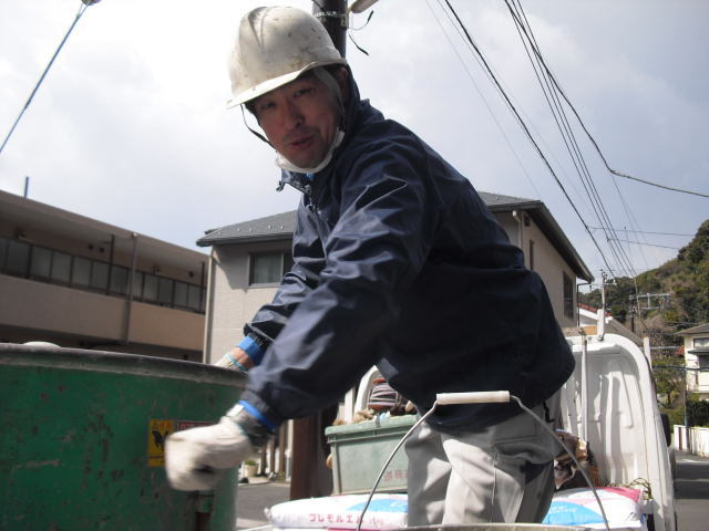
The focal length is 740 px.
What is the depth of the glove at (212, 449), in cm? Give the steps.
Edge pixels: (164, 465), (258, 426)
Real span ≈ 15.2 cm
Span in the image = √((258 - 164)² + (465 - 426)²) = 102 px
Distance from the camera = focal length · real span / span in the image = 740 · 15.2 / 102 = 110.3 cm
